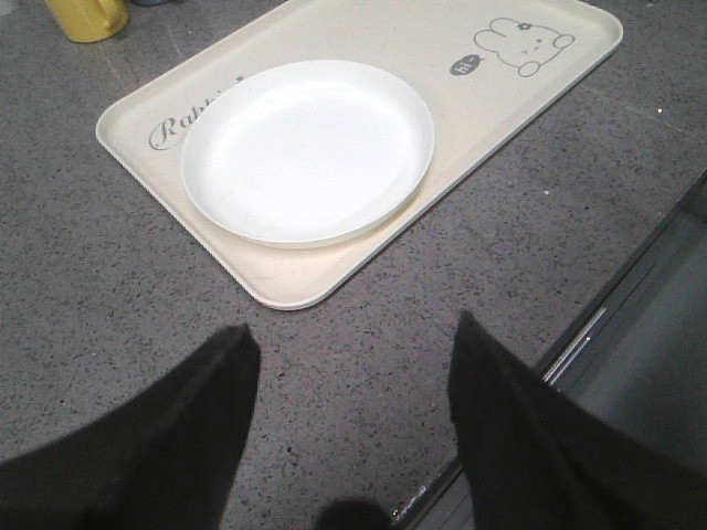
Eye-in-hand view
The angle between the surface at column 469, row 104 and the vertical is 90°.
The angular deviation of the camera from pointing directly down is 34°.
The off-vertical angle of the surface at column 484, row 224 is 90°.
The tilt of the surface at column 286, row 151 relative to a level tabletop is 1°.
